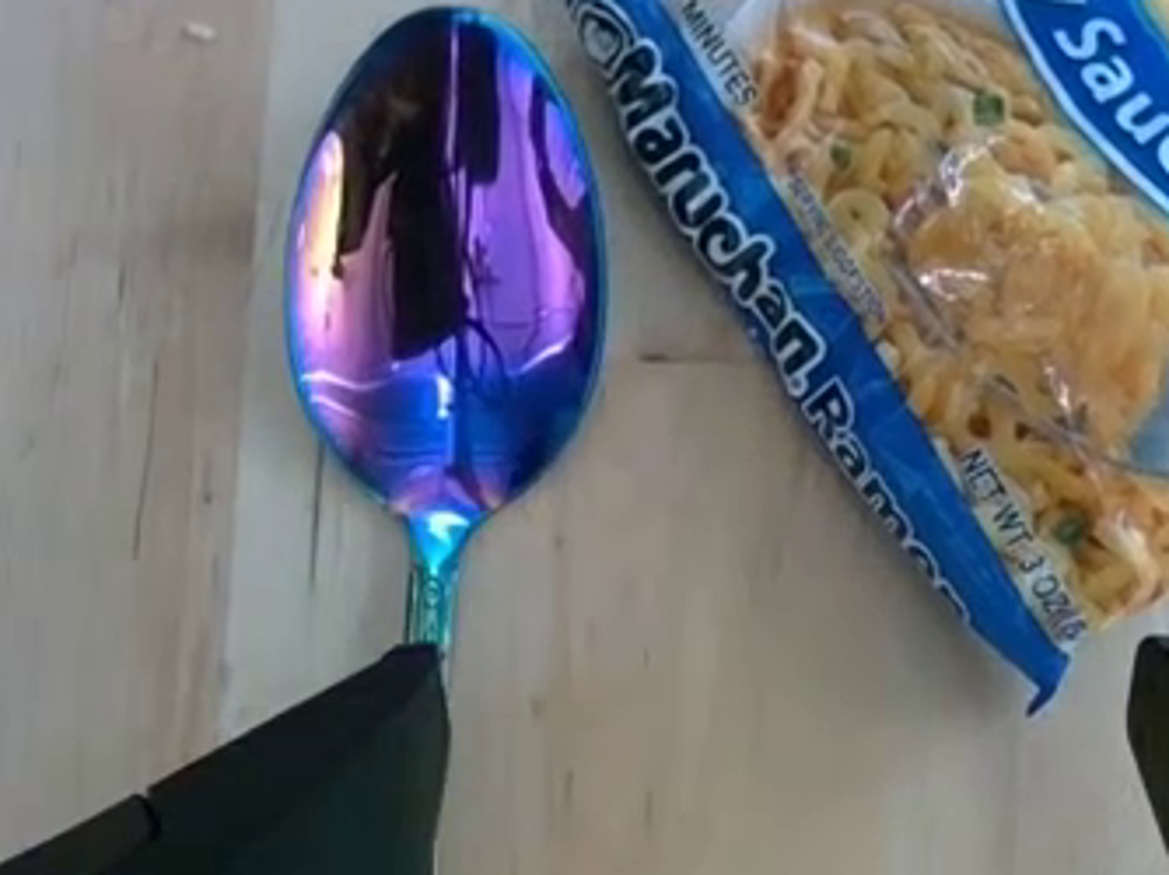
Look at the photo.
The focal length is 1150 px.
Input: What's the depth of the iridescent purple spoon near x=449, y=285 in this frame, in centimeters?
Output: 14.5
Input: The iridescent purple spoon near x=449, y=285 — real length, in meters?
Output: 0.084
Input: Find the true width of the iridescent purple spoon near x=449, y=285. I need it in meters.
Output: 0.042
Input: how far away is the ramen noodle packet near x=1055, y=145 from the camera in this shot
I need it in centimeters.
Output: 15.2
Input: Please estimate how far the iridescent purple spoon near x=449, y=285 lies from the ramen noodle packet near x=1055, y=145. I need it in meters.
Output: 0.082
